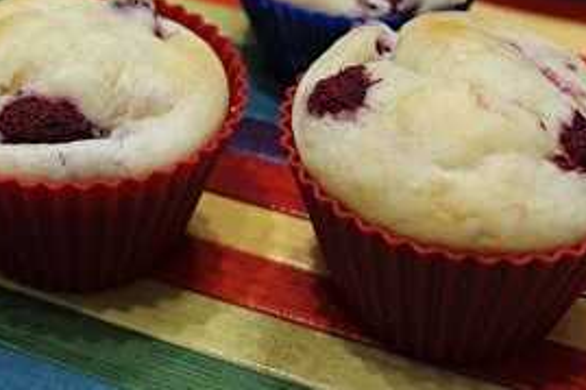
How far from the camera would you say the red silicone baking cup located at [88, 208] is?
393 mm
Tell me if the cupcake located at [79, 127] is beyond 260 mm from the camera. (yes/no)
Yes
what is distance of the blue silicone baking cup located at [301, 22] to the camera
457 mm
